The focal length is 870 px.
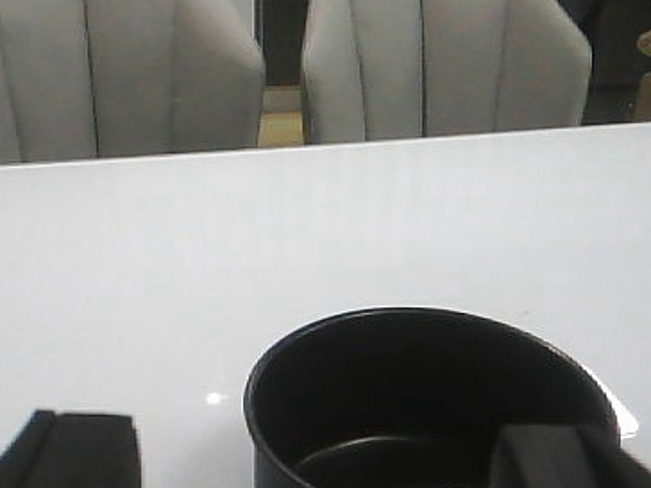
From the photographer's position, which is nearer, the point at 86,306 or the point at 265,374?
the point at 265,374

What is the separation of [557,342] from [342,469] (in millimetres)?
217

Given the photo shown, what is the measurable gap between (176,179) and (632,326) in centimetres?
45.4

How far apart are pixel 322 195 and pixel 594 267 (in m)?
0.263

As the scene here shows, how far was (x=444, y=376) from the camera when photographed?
47.6 cm

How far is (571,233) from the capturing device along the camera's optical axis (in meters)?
0.789

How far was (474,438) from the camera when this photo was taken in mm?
479

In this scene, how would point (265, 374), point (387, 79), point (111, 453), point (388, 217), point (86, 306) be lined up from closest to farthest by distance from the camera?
point (111, 453), point (265, 374), point (86, 306), point (388, 217), point (387, 79)

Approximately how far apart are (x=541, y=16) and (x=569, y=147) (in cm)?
47.8

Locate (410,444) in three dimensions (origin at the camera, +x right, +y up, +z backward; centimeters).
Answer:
(4.8, -11.4, -49.8)

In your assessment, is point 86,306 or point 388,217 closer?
point 86,306

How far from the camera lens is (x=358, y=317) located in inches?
18.55

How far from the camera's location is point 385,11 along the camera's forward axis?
1.404m

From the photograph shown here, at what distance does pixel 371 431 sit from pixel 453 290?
21.3 cm

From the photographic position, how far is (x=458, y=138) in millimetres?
1014

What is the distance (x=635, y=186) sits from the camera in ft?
2.936

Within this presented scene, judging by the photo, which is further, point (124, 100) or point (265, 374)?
point (124, 100)

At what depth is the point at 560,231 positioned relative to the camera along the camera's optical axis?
792 mm

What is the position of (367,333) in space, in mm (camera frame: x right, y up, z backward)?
(23, -49, -475)

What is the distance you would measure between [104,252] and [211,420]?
250 millimetres

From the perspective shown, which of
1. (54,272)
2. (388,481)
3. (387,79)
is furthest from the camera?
(387,79)

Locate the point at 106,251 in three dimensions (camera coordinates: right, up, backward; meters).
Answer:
(-0.182, -0.006, -0.728)

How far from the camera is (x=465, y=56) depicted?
56.94 inches
